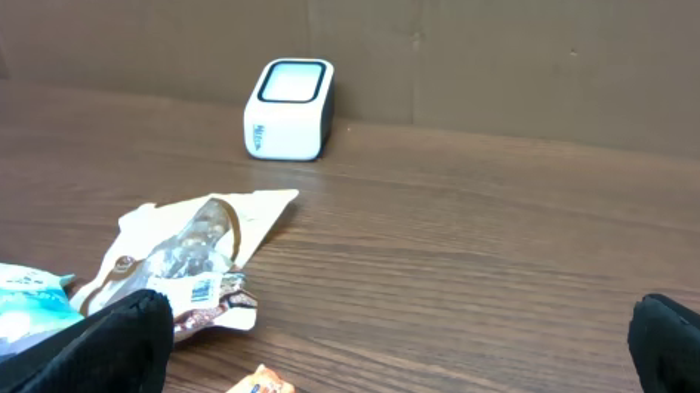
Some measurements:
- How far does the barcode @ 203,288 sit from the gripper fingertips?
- 26.2 cm
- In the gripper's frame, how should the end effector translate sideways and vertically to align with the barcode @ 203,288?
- 13.2 cm left / 14.7 cm down
